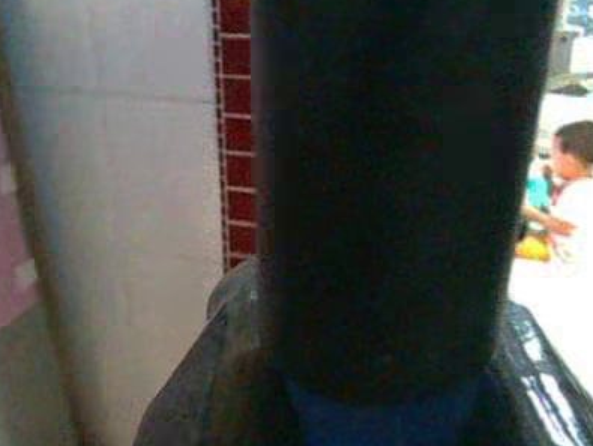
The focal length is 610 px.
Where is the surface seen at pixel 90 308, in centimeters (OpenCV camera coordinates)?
(-31.3, 13.1, 93.1)

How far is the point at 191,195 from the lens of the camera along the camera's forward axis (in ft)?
2.652

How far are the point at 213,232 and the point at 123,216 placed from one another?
139 mm

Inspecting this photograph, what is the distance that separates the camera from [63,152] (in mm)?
850

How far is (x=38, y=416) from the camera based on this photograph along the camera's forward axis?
87.1 cm

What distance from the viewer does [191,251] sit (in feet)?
2.745

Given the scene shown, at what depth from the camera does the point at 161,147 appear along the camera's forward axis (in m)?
0.799

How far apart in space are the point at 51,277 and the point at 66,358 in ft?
0.438

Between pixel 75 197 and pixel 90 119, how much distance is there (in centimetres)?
12.0

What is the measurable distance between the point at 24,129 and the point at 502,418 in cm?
88.7

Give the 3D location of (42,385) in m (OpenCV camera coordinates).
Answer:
(-0.365, 0.234, 0.874)

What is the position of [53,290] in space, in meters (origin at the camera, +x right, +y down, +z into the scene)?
(-0.359, 0.100, 0.902)

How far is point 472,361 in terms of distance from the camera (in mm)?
60

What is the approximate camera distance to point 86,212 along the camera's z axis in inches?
34.32

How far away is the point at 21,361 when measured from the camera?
0.829 metres

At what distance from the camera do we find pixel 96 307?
92.7 cm

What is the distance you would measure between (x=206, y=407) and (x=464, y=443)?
1.11 inches

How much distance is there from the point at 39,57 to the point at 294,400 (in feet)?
2.791
